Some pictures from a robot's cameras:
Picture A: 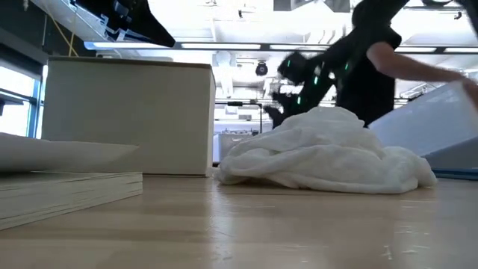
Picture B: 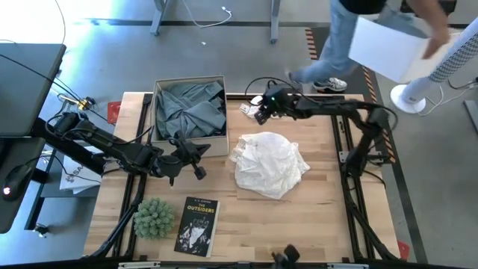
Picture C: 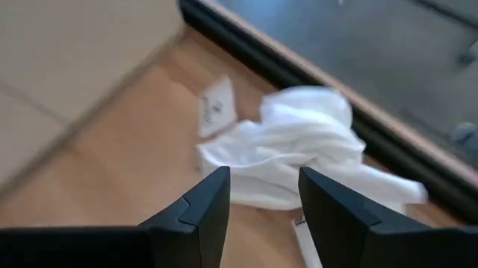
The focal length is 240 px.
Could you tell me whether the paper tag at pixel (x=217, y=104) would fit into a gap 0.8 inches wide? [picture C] no
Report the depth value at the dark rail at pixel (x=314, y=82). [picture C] 8.3 inches.
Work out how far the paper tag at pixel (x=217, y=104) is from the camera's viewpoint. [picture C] I'd say 8.8 inches.
